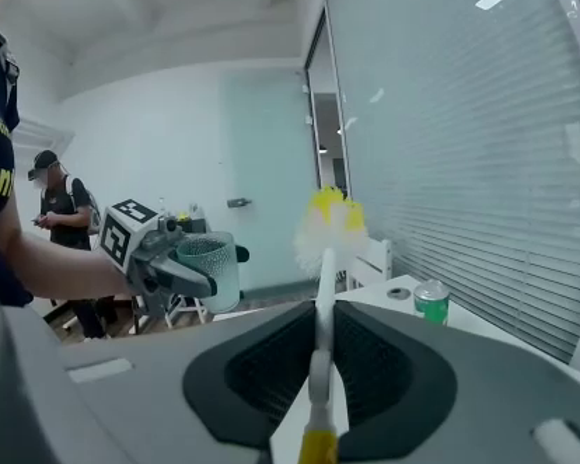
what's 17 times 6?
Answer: it's 102
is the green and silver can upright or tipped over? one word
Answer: upright
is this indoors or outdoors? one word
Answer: indoors
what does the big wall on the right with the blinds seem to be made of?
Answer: glass, by the look of it
Is it the brush at (x=322, y=339) or pixel (x=478, y=32) that's farther from the camera?
Answer: pixel (x=478, y=32)
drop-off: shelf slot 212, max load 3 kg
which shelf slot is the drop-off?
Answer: slot 212
Answer this for the image: pixel (x=447, y=72) closer to the camera than pixel (x=286, y=293)?
Answer: yes
Between the cup at (x=206, y=271) and pixel (x=136, y=125), which is nearer the lens?
Answer: cup at (x=206, y=271)
Pixel (x=247, y=226) and pixel (x=411, y=63): which is further from the camera?
Answer: pixel (x=247, y=226)
